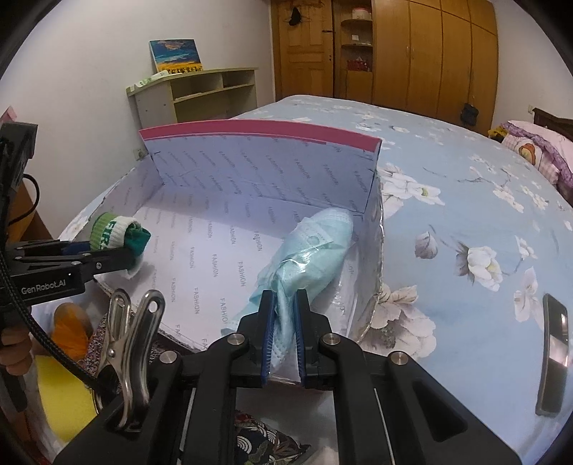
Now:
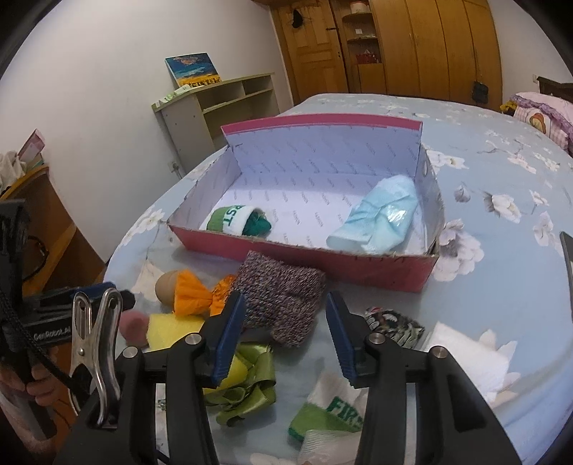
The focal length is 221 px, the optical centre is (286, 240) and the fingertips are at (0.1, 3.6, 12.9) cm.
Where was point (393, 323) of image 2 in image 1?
[242, 454]
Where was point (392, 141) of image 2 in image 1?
[334, 164]
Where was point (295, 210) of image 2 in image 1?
[193, 247]
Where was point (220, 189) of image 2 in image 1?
[133, 205]
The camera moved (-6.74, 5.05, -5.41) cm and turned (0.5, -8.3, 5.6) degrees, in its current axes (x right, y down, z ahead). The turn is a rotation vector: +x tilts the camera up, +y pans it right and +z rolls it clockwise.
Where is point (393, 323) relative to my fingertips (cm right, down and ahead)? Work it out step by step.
In image 1: (242, 454)
Lens distortion: too large to triangulate
Depth: about 11.9 cm
Right of the camera: about 6.6 cm
Down from the camera: about 5.2 cm
Offset = (right, down, depth) - fingertips = (6.6, 5.2, 11.9) - (0.1, 3.6, 12.9) = (6.5, 1.6, -1.0) cm
Between the fingers? no
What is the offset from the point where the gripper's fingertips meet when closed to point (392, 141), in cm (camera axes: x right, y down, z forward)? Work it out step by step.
In image 1: (334, 164)
Lens distortion: too large to triangulate
Depth: about 22.0 cm
Right of the camera: about 12.4 cm
Down from the camera: about -11.6 cm
Offset = (right, down, depth) - fingertips = (12.4, -11.6, 22.0) - (0.1, 3.6, 12.9) = (12.3, -15.2, 9.1) cm
Between the fingers? no
